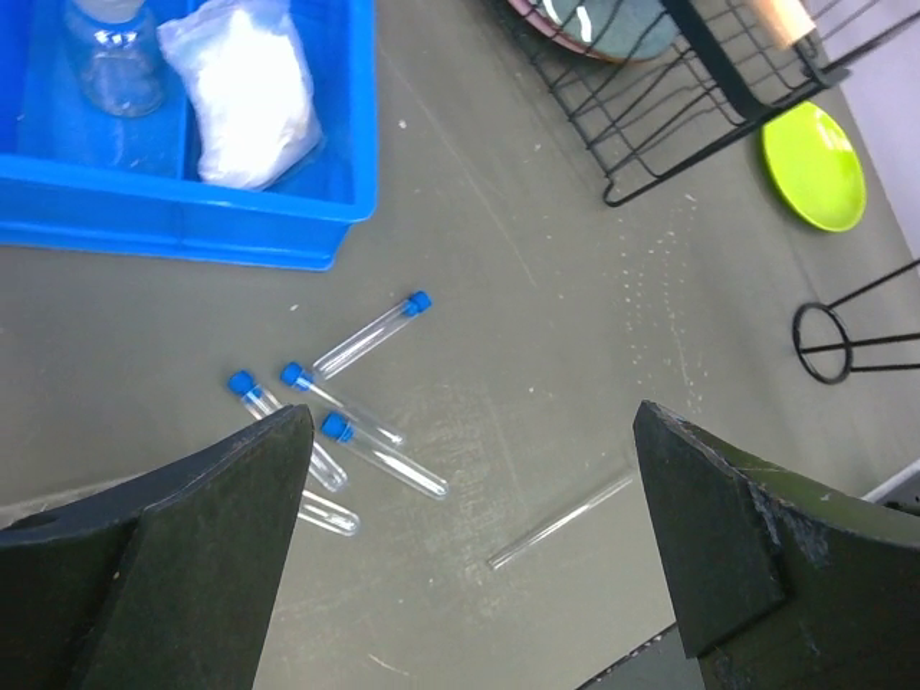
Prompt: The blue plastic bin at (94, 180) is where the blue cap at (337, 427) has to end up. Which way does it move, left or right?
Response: left

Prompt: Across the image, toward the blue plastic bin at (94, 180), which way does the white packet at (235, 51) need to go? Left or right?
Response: left

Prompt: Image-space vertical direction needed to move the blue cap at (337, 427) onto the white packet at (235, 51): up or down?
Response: up

